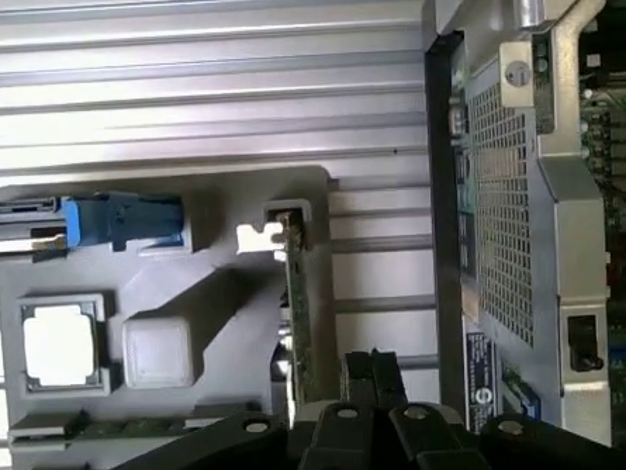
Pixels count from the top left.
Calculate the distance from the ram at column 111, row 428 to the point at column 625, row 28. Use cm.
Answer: 40.0 centimeters.
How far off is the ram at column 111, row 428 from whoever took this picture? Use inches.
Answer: 14.0 inches.
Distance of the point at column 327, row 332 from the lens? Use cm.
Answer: 36.0 centimeters.
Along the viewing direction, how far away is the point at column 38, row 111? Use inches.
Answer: 14.3 inches.
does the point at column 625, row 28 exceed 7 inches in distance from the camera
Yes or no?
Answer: Yes.
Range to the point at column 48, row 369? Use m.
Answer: 0.351 meters.
